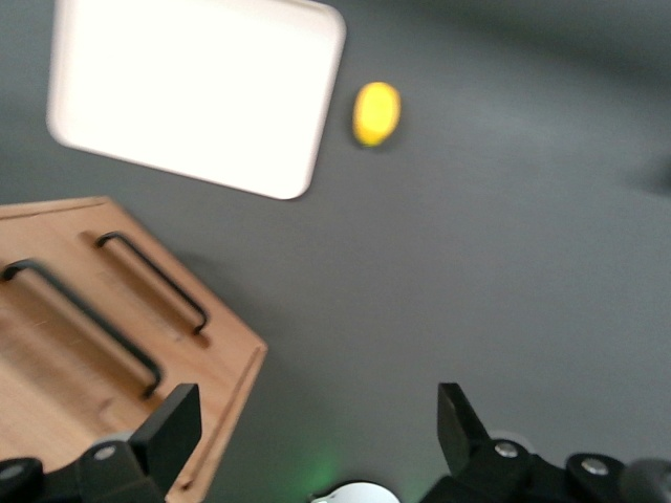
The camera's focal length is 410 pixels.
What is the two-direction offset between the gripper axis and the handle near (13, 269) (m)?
left: 0.275 and up: 0.013
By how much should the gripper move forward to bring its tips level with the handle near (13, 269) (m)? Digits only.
0.194
